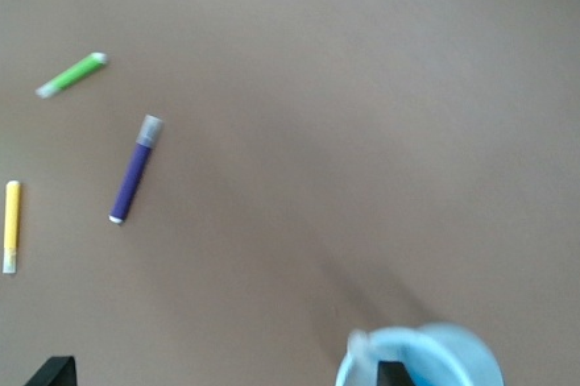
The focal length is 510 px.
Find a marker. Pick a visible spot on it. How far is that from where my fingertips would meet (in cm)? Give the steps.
Where the fingertips would meet: pixel (231, 372), depth ≈ 16.4 cm
Marker: pixel (149, 131), depth ≈ 59.1 cm
Forward = object depth - fingertip depth = 59.1 - 16.4 = 42.7 cm
Right of the fingertips ≈ -12.3 cm
Down from the fingertips ≈ -12.4 cm
Distance = sqrt(forward^2 + right^2 + down^2) = sqrt(42.7^2 + (-12.3)^2 + (-12.4)^2) = 46.1 cm
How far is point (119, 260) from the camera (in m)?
0.593
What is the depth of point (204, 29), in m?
0.579
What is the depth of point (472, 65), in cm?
40.5
